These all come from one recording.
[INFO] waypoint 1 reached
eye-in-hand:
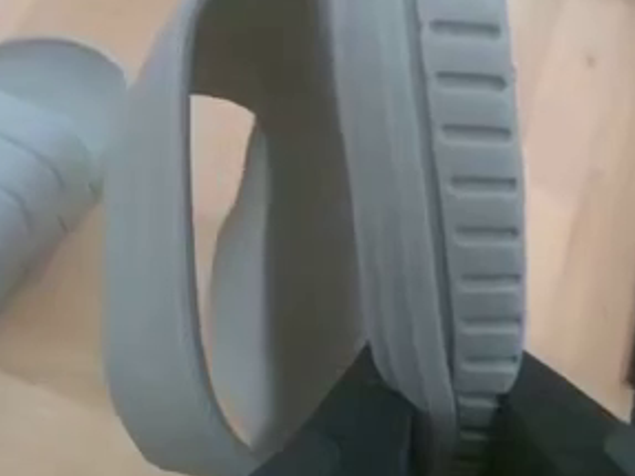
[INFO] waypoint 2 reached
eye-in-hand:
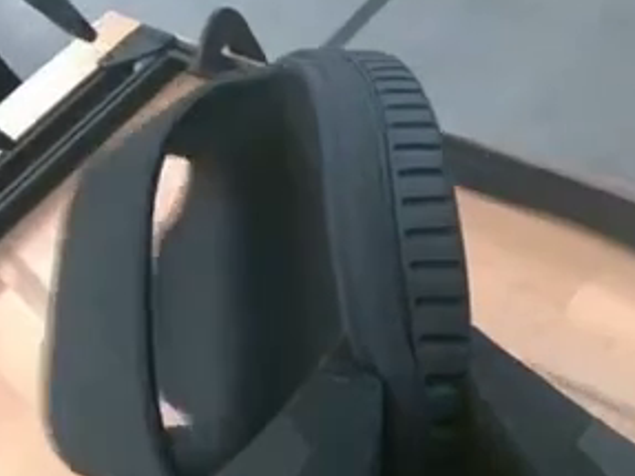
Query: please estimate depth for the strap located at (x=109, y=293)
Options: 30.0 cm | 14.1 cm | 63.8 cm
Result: 14.1 cm
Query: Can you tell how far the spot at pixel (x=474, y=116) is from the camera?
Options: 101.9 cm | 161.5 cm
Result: 161.5 cm
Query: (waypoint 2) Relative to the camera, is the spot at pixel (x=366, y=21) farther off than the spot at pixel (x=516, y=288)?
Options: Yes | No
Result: Yes
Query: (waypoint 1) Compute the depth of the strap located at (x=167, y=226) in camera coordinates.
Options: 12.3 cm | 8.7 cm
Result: 12.3 cm
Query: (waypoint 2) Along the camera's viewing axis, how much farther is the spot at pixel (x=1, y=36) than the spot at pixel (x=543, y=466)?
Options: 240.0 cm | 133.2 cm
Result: 240.0 cm
